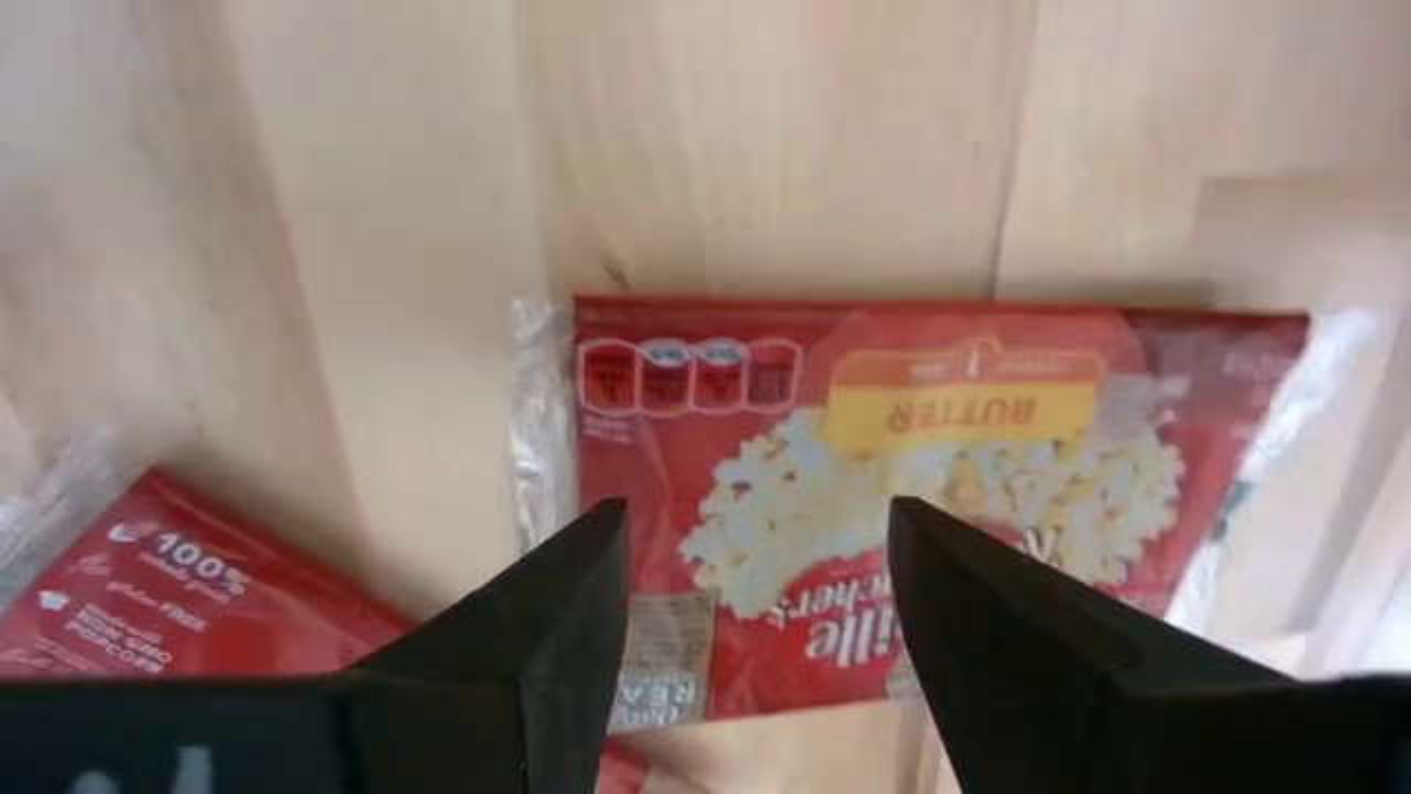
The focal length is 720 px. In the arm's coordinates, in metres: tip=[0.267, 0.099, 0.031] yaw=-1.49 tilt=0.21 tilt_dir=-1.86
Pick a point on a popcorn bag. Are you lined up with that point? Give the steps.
Popcorn bag: at (1054, 417)
Going straight down, the gripper lands at: (725, 431)
Offset right in the picture ≈ 0.072 m
Offset up in the picture ≈ -0.004 m
Picture right, in the arm's axes = (cos(yaw), sin(yaw)) = (cos(-1.49), sin(-1.49)) = (0.081, -0.997)
Picture up, in the arm's axes = (-sin(yaw), cos(yaw)) = (0.997, 0.081)
Move = offset right × picture right + offset up × picture up = 0.072 × (0.081, -0.997) + (-0.004) × (0.997, 0.081) = (0.002, -0.072) m
Target = tip + move = (0.267, 0.099) + (0.002, -0.072) = (0.269, 0.027) m
Distance to move = √(0.002² + (-0.072)²) = 0.072 m
Lined up (within 0.02 m)? 0.072 ≥ 0.02, so no
